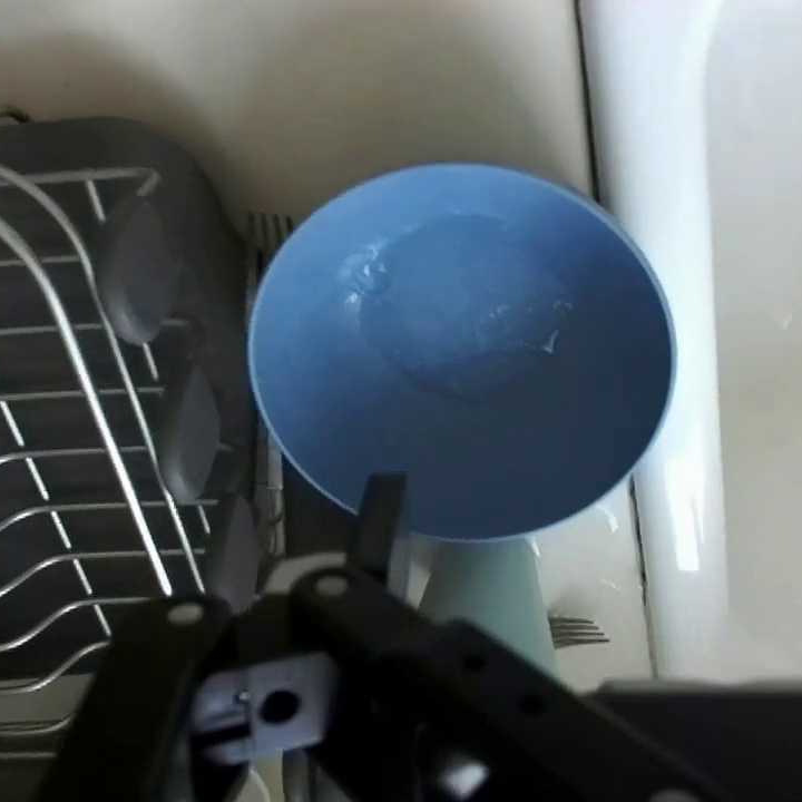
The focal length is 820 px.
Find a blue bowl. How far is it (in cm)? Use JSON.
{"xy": [463, 335], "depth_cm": 38.8}
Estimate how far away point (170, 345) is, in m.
0.30
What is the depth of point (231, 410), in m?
0.36
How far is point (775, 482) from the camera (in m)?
0.64
